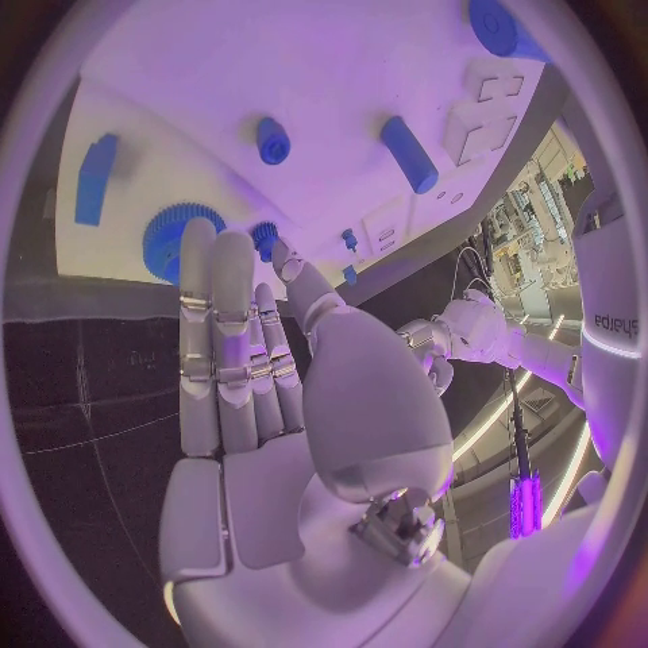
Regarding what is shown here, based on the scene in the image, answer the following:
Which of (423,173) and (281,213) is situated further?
(281,213)

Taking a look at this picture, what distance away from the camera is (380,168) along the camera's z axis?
110mm

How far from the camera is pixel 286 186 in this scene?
0.322 ft

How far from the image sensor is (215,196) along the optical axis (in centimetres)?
9.1

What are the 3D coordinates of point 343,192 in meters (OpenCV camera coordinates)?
(0.019, -0.078, 0.123)

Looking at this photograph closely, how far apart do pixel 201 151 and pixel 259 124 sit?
33 mm

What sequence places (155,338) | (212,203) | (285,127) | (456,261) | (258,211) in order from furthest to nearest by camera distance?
1. (456,261)
2. (155,338)
3. (258,211)
4. (212,203)
5. (285,127)

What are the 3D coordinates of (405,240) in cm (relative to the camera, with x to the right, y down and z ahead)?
(15.7, -11.8, 29.2)

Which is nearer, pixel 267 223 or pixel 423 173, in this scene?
pixel 423 173

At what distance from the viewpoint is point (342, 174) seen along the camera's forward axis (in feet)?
0.346

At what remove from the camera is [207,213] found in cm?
9.3

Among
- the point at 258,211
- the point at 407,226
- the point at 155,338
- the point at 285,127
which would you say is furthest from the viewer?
the point at 155,338

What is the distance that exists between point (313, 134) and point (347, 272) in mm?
240

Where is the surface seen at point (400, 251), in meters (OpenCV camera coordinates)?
(0.172, -0.120, 0.349)

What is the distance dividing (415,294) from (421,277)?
7.2 centimetres

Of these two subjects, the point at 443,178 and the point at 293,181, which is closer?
the point at 293,181

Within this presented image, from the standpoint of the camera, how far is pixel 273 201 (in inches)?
4.11

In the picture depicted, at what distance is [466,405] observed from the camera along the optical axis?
3.557 feet

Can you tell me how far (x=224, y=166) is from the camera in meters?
0.078

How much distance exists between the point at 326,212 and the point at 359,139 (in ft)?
0.189

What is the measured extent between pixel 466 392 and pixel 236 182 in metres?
1.618

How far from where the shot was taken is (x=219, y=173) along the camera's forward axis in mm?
80

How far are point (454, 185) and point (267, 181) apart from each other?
0.749 feet
